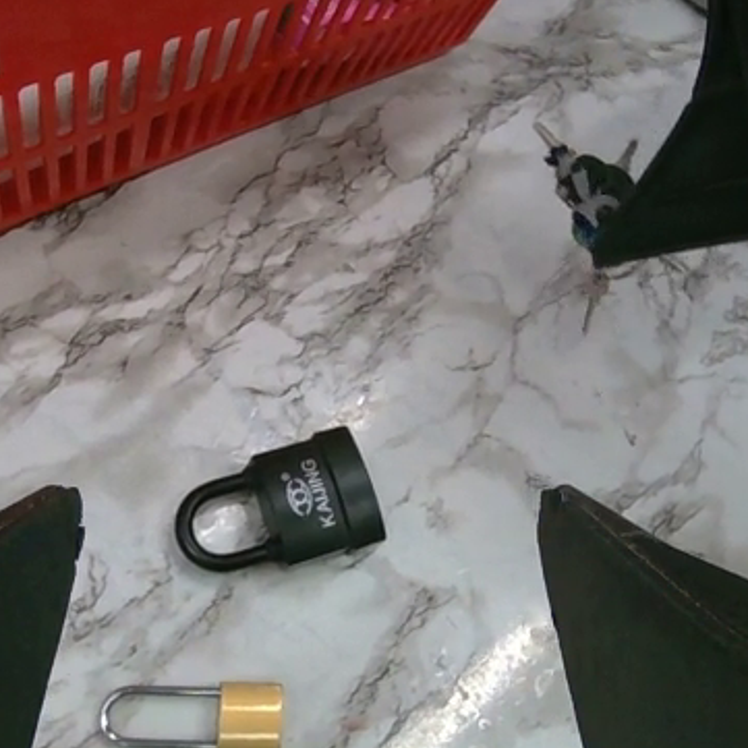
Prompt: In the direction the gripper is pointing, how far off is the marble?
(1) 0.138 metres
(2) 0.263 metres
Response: 2

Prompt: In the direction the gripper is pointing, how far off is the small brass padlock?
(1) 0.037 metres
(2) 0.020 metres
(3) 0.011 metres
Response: 1

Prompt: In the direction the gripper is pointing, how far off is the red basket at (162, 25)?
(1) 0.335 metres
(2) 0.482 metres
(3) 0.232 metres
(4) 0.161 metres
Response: 3

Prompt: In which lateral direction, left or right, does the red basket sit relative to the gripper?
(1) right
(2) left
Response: 2

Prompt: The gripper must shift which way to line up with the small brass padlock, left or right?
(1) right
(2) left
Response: 2

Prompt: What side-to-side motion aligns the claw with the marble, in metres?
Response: 0.020 metres right

